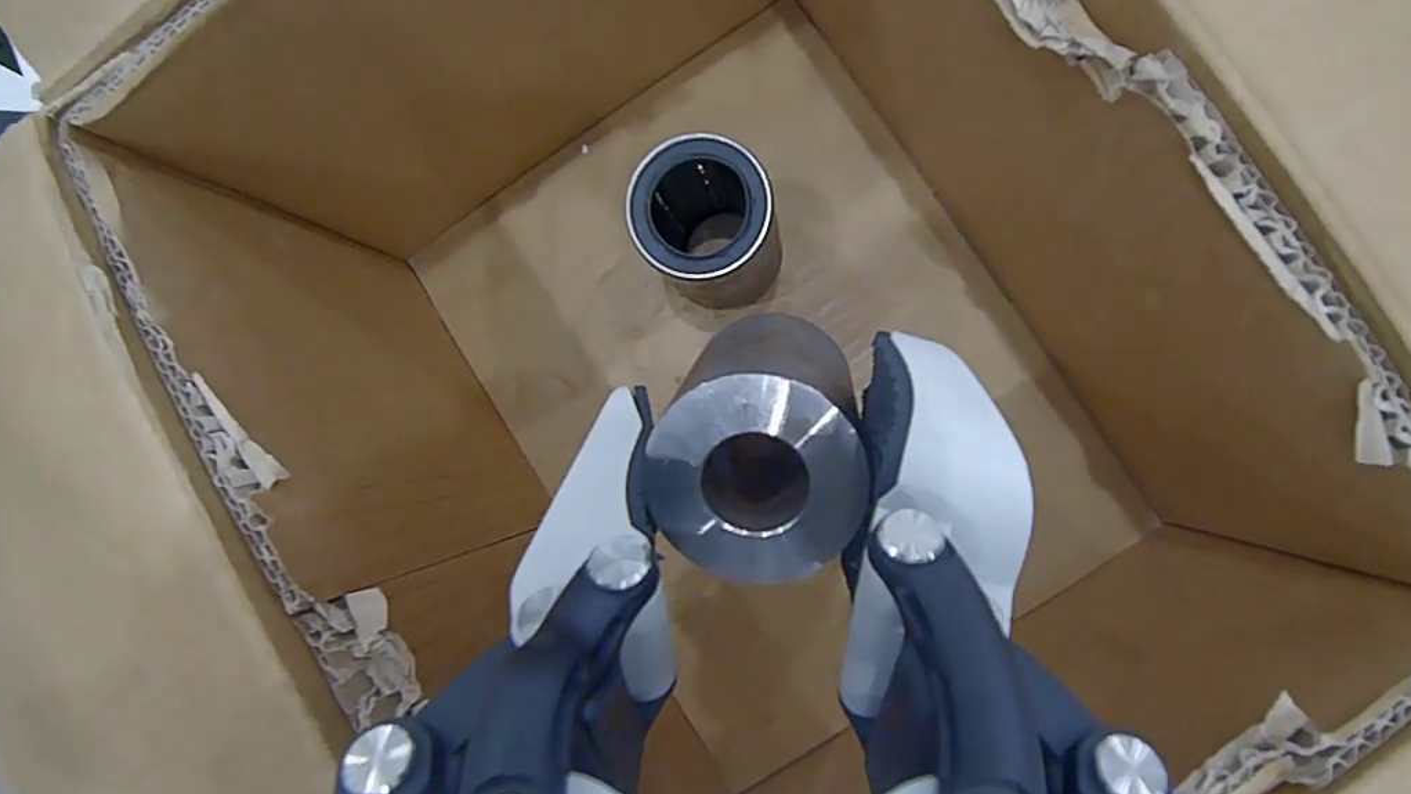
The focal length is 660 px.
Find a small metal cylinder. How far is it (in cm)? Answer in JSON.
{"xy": [701, 220], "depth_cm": 28.5}
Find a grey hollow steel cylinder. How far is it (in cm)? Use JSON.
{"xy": [756, 468], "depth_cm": 10.2}
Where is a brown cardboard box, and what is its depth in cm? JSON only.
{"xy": [1241, 87], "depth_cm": 12.6}
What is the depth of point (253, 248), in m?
0.202
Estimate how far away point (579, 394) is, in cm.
29.2
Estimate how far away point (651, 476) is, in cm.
10.1
